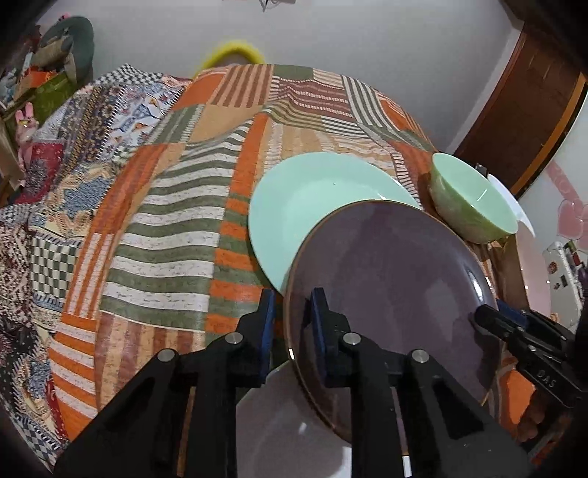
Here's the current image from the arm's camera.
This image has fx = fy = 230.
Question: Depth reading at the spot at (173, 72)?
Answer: Approx. 88.7 centimeters

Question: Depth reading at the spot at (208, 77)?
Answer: Approx. 44.5 centimeters

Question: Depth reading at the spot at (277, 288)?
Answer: Approx. 14.1 centimeters

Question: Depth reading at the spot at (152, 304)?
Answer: Approx. 13.4 centimeters

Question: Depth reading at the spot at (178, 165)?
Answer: Approx. 21.3 centimeters

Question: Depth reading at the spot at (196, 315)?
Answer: Approx. 13.1 centimeters

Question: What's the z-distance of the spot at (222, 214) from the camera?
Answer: Approx. 17.5 centimeters

